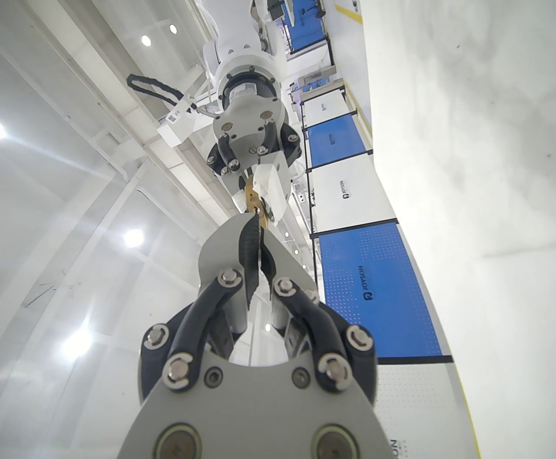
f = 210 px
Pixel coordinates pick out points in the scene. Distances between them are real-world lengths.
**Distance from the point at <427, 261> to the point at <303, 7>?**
approx. 6733 mm

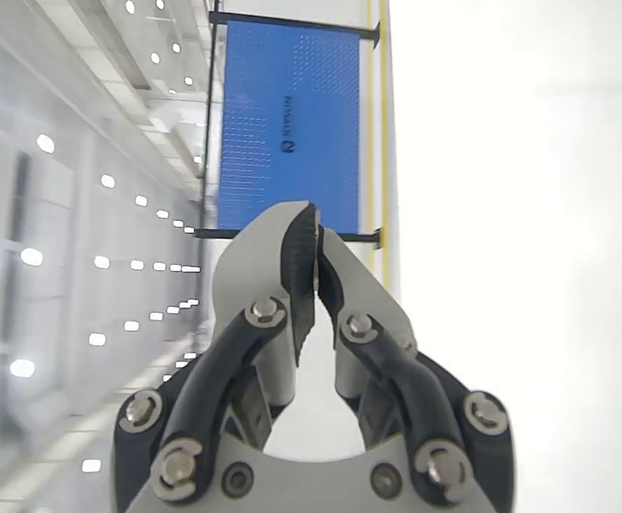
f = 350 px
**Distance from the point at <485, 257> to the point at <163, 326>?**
approx. 5980 mm

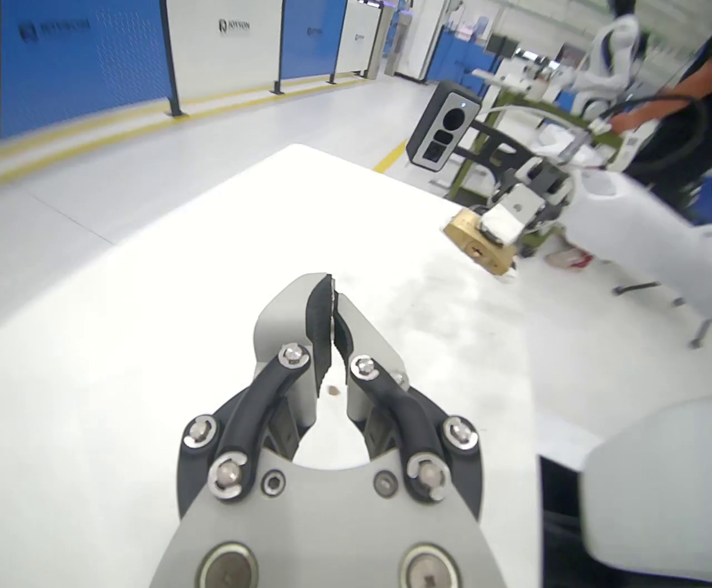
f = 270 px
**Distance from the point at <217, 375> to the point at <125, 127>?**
approx. 2411 mm

